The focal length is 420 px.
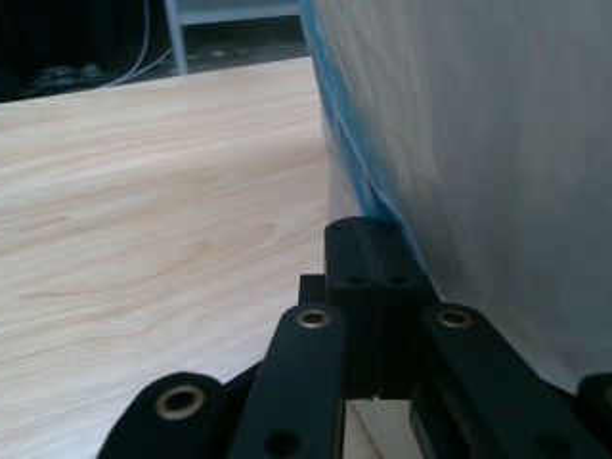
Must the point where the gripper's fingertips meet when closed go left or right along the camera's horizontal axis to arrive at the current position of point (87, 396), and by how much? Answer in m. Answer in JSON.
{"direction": "left", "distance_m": 0.109}

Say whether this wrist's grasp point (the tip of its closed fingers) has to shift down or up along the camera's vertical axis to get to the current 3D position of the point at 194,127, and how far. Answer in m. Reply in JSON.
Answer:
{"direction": "up", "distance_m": 0.092}

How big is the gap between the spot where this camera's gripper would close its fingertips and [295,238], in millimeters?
147

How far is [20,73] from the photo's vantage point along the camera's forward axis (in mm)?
1673

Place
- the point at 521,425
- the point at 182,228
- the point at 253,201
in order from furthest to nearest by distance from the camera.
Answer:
1. the point at 253,201
2. the point at 182,228
3. the point at 521,425

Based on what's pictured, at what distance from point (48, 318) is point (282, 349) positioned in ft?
0.64

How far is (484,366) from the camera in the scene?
0.200 ft

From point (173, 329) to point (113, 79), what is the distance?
184.2cm

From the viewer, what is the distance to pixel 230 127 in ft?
1.14

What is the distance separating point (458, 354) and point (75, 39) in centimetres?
205.2

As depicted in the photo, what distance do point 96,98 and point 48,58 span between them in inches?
67.42

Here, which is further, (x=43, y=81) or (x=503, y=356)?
(x=43, y=81)

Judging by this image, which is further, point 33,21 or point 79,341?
point 33,21

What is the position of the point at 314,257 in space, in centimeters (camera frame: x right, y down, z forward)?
(0.5, 1.7, 24.7)

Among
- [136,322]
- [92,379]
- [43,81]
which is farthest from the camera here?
[43,81]

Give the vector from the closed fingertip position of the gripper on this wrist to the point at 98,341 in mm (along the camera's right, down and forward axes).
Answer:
(-113, 47, 90)

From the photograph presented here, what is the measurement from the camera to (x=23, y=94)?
1637 mm

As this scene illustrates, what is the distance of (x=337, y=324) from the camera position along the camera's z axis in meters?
0.07

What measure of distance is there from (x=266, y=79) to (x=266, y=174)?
158mm

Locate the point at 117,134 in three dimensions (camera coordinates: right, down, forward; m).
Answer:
(-0.149, -0.075, 0.333)

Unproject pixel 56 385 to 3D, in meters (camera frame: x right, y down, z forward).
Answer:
(-0.111, 0.070, 0.187)

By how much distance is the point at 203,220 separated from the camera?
26.6 cm

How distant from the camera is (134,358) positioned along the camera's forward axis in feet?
0.65

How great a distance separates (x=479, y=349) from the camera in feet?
0.21

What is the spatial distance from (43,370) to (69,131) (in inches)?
8.40

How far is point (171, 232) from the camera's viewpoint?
0.26 meters

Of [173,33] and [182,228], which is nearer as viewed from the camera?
[182,228]
